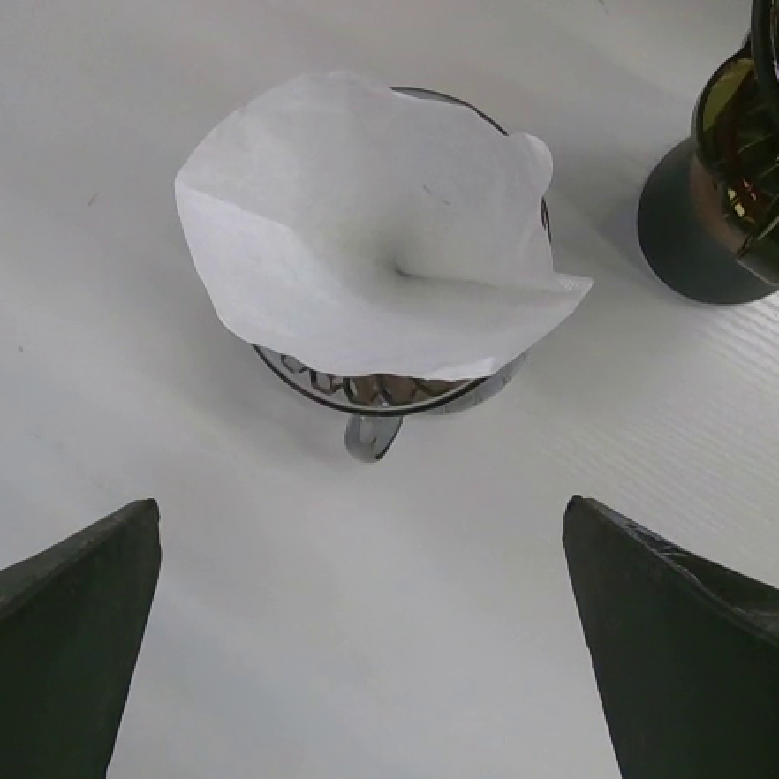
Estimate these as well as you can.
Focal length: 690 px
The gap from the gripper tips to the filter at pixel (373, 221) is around 150mm.
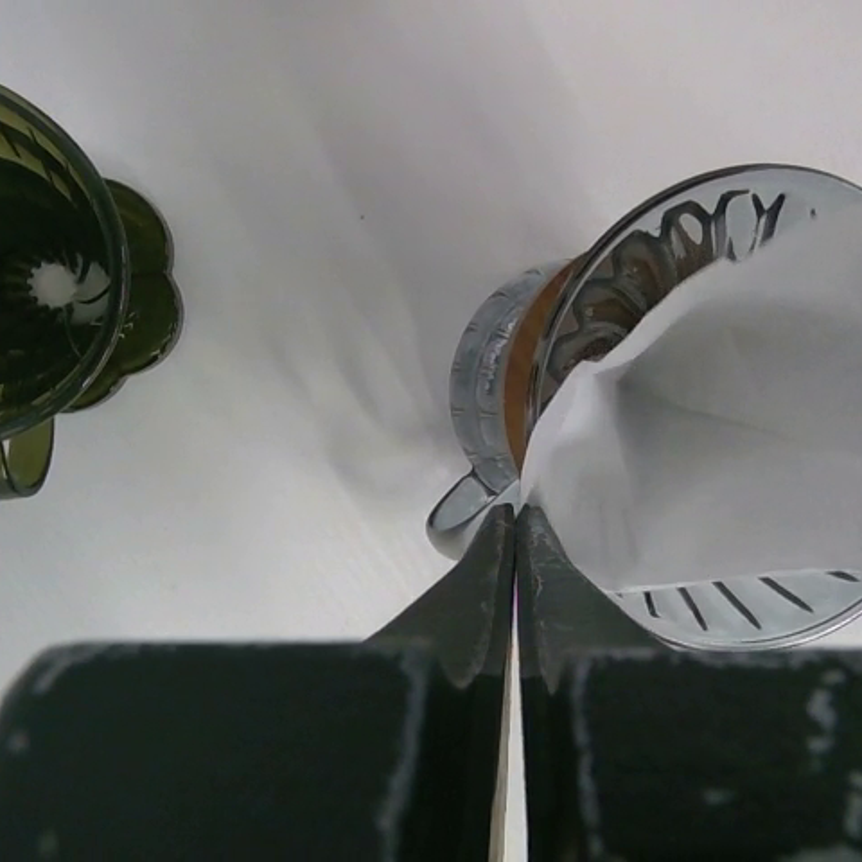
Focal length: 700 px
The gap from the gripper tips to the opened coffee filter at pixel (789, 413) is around 70mm.
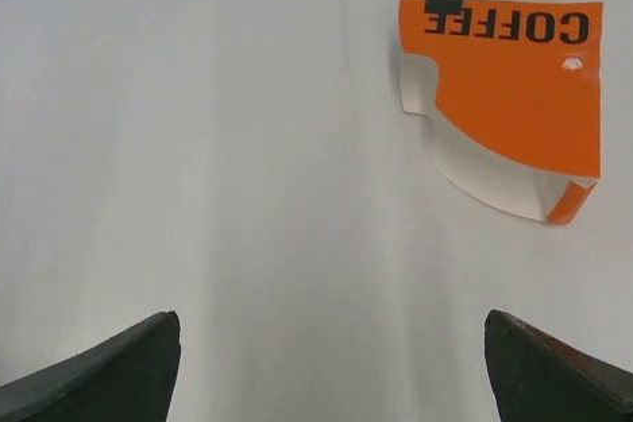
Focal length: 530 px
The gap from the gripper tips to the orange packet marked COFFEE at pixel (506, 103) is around 212mm.
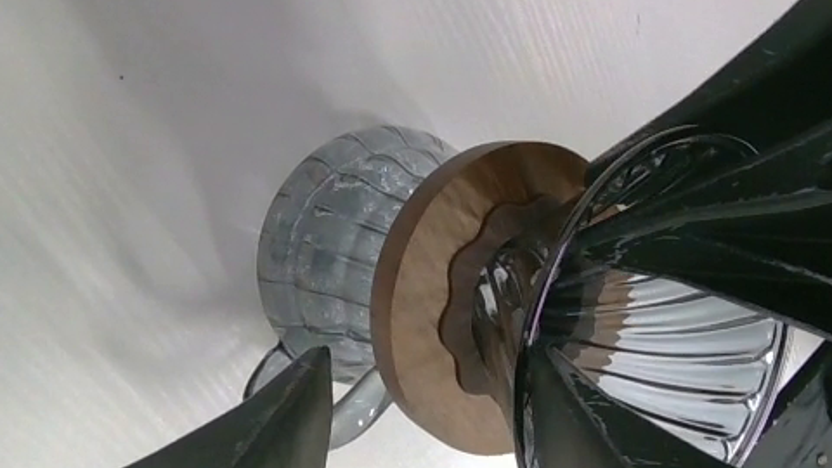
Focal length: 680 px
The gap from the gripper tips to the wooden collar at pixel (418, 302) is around 45mm.
